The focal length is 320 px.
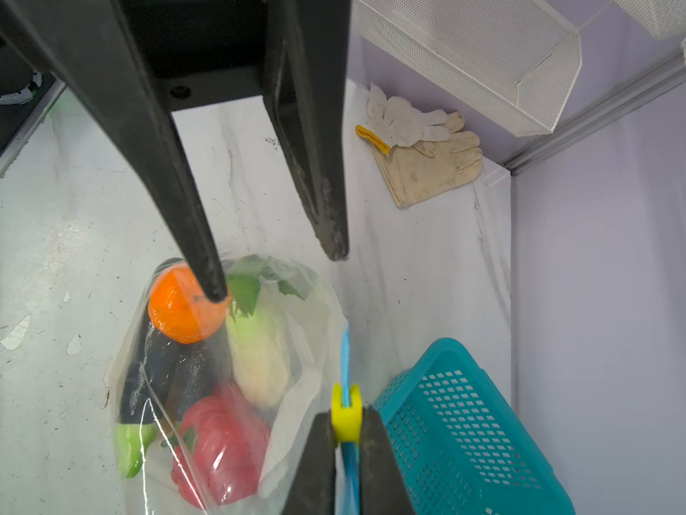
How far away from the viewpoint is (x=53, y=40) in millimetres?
61

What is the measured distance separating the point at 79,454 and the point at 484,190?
0.68 metres

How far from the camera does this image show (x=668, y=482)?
0.35 meters

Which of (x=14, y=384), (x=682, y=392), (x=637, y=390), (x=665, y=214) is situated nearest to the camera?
(x=14, y=384)

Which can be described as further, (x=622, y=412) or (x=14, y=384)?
(x=622, y=412)

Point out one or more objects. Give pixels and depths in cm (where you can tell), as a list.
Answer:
- slider [345, 413]: 8.7 cm
- food [180, 310]
- gloves [424, 154]: 56.3 cm
- basket [459, 438]: 43.0 cm
- zip-top bag [313, 324]

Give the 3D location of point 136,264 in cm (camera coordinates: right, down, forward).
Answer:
(-22.7, 0.7, 34.9)

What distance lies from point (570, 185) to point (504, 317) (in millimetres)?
255

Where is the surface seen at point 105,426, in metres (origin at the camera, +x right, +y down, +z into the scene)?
(-0.227, 0.150, 0.307)

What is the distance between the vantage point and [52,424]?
29.3 cm

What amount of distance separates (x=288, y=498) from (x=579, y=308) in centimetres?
56.7

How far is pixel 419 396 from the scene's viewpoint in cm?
43.7

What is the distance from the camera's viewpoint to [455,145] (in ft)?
1.97

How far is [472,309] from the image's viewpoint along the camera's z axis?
0.53m

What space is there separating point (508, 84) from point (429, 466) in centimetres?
54.7

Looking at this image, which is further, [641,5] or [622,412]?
[622,412]

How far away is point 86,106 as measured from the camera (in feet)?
0.22

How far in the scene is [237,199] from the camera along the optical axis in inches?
16.21
